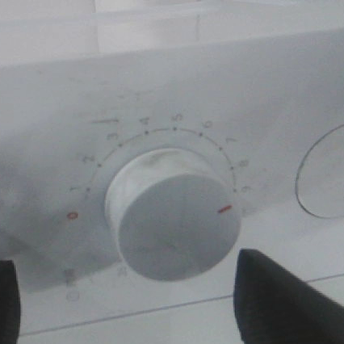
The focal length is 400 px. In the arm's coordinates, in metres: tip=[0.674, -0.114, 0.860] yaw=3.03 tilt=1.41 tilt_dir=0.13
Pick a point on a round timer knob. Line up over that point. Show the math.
Round timer knob: pixel (173, 214)
Where the gripper would land: (149, 279)
Error right in the image ≈ -0.002 m
Error up in the image ≈ 0.024 m
Image right, in the arm's axes = (cos(yaw), sin(yaw)) = (cos(3.03), sin(3.03)) = (-0.994, 0.111)
Image up, in the arm's axes = (-sin(yaw), cos(yaw)) = (-0.111, -0.994)
Move = error right * image right + error up * image up = -0.002 * (-0.994, 0.111) + 0.024 * (-0.111, -0.994) = (-0.001, -0.024) m
New position = tip + move = (0.674, -0.114) + (-0.001, -0.024) = (0.673, -0.138) m
Length of the move = sqrt((-0.001)^2 + (-0.024)^2) = 0.024 m
Lined up before moving (within 0.02 m)? 0.024 >= 0.02, so no
